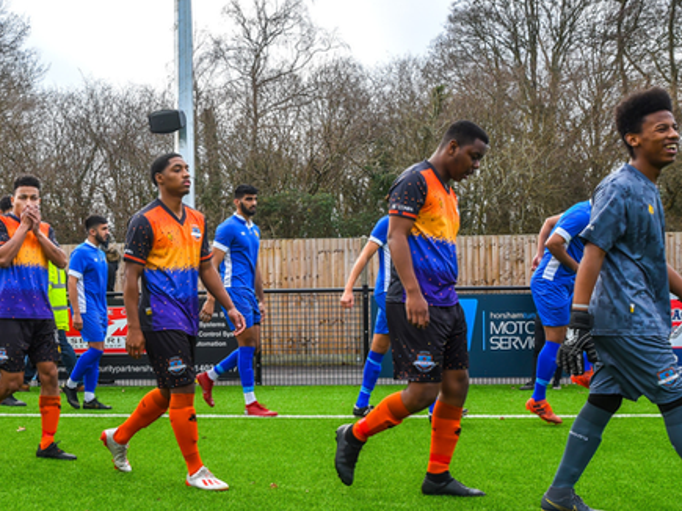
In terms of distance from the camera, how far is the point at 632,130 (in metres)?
3.40

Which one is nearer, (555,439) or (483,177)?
(555,439)

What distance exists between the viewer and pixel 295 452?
16.5ft

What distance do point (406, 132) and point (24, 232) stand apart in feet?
46.9

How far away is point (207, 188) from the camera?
737 inches

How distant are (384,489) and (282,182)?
1544 cm

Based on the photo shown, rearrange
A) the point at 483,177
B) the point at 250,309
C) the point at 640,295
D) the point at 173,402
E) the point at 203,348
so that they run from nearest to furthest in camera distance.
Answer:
the point at 640,295 → the point at 173,402 → the point at 250,309 → the point at 203,348 → the point at 483,177

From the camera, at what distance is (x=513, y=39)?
19.5m

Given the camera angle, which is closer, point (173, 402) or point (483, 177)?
point (173, 402)

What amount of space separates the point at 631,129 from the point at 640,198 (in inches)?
14.7

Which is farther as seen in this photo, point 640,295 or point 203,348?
point 203,348

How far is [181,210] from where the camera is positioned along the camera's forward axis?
4.21 meters

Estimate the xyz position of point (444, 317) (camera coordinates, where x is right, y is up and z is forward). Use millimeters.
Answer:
(545, -328, 3682)

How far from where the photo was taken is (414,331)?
363 centimetres

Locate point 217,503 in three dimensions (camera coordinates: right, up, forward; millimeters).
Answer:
(-674, -1351, 3712)

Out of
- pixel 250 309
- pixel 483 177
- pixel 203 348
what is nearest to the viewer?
pixel 250 309

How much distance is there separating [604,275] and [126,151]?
18199mm

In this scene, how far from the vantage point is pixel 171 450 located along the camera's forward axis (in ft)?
16.6

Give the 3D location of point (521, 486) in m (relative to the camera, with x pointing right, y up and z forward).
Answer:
(1.05, -1.36, 4.09)

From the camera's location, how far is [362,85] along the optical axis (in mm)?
19309

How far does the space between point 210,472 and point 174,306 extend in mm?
1119

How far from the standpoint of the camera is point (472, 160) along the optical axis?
3.80m

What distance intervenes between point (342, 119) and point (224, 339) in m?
11.0
